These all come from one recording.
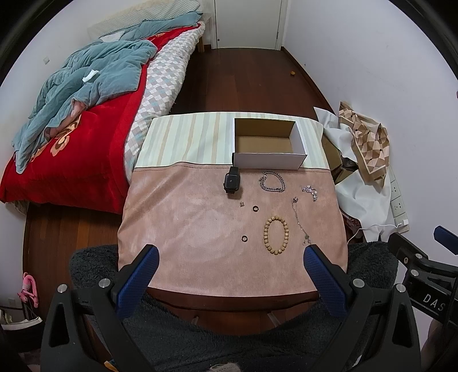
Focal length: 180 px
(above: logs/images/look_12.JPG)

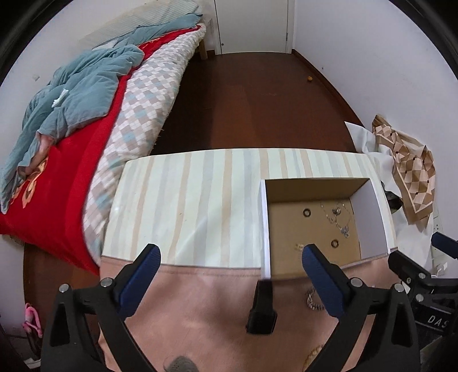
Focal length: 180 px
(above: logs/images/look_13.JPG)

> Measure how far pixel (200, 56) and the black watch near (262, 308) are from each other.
I'd say 88.6 inches.
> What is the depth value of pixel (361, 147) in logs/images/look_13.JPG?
Somewhere near 24.1 inches.
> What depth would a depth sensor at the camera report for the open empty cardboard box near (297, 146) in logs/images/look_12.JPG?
The camera is 17.3 inches from the open empty cardboard box near (297, 146) in logs/images/look_12.JPG.
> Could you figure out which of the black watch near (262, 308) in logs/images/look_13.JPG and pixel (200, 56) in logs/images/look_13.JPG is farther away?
I'd go with pixel (200, 56) in logs/images/look_13.JPG.
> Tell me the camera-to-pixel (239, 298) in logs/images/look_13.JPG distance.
Approximately 8.5 inches.
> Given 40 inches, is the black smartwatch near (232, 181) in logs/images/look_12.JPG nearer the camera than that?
yes
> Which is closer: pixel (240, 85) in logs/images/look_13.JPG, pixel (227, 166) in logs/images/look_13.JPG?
Pretty sure it's pixel (227, 166) in logs/images/look_13.JPG.
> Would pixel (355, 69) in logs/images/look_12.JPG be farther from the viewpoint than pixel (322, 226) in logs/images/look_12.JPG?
yes
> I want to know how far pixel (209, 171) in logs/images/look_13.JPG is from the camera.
Pixel (209, 171) in logs/images/look_13.JPG sits about 12.3 inches away.
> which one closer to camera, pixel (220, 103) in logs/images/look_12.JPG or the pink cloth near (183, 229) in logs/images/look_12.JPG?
The pink cloth near (183, 229) in logs/images/look_12.JPG is closer.
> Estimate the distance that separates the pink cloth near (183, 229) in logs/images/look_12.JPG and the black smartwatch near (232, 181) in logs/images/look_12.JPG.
About 6.2 inches.
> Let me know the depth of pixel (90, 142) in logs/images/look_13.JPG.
12.4 inches, roughly.
